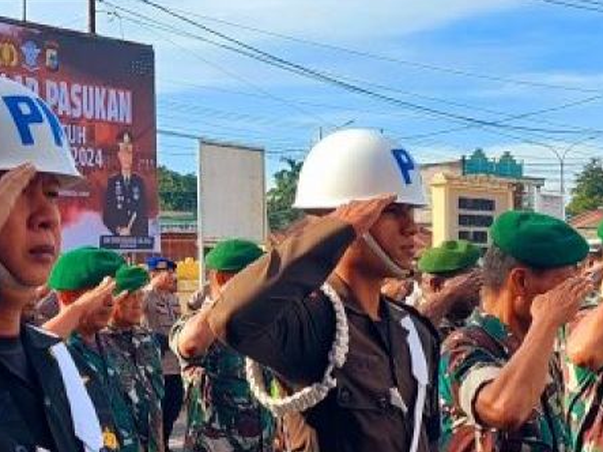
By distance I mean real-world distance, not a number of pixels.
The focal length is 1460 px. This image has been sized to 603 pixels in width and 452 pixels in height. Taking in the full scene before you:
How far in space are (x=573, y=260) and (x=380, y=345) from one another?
0.74m

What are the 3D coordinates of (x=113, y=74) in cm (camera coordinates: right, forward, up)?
(-321, 2530, 258)

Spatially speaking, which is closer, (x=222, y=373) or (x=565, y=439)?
(x=565, y=439)

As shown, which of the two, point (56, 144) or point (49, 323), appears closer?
point (56, 144)

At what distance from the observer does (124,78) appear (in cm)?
2551

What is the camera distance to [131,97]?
25.6m

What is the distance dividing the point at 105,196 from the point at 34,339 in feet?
73.2

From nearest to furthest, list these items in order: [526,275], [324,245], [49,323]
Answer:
[324,245]
[526,275]
[49,323]

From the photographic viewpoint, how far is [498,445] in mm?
3991

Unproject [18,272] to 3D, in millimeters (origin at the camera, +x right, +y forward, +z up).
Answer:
(-454, 2349, -76)

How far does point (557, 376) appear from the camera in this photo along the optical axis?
4417mm

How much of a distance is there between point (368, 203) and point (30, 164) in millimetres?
1216

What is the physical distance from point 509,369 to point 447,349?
1.19ft

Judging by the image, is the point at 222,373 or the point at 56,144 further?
the point at 222,373

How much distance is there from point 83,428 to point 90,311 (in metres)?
2.44

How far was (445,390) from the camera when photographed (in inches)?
164

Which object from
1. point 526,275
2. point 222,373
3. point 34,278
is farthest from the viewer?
point 222,373

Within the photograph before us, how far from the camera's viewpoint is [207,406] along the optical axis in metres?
6.83

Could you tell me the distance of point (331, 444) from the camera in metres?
3.60

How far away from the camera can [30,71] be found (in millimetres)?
23653

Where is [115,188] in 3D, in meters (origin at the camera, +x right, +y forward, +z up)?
(-3.17, 24.97, 0.62)

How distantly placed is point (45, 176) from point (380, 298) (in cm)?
155

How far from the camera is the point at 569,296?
151 inches
